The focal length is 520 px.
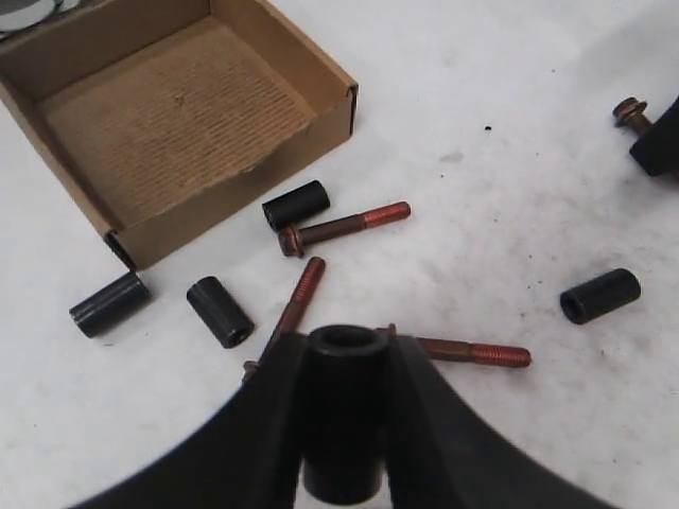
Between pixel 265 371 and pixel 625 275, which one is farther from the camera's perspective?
pixel 625 275

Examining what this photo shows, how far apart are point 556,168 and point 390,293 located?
12.9 centimetres

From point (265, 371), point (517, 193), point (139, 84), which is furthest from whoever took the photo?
point (139, 84)

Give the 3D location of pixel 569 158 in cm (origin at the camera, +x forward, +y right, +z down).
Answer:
(31.4, 13.6, -4.4)

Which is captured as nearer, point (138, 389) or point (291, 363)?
point (291, 363)

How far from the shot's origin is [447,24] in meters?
0.374

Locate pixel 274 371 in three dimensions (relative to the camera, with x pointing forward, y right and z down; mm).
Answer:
(95, -12, 25)

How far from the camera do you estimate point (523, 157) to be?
0.315m

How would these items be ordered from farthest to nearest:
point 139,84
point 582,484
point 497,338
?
point 139,84 > point 497,338 > point 582,484

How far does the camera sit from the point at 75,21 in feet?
1.047

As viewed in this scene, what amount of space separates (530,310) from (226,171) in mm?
184

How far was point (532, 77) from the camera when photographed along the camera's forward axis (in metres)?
0.347

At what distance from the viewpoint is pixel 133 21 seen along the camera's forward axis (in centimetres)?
34.2

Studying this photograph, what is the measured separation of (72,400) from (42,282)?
0.067 metres

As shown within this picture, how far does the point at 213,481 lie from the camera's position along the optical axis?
6.3cm

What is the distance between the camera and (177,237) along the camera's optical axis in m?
0.274

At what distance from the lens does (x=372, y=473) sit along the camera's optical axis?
11.1 centimetres

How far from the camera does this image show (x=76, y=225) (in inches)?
11.50

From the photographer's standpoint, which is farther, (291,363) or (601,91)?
(601,91)

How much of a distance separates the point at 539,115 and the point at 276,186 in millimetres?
171

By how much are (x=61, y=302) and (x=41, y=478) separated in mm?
83

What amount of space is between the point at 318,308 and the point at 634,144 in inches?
7.99

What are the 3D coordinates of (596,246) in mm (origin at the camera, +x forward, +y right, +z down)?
(284, 138, 8)
